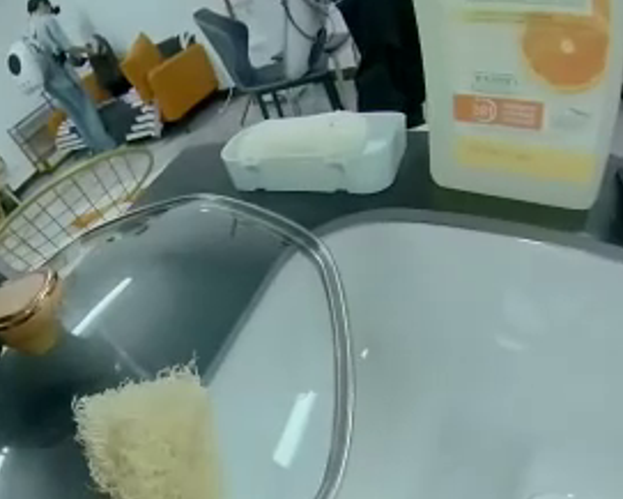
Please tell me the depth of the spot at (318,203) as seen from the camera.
0.25 m
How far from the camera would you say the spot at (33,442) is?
0.13 m
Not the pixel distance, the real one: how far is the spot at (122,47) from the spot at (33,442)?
3.81 m
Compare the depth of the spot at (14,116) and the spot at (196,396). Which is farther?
The spot at (14,116)
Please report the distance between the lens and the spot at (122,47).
2.94 m
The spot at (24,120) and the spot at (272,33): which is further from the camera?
The spot at (24,120)
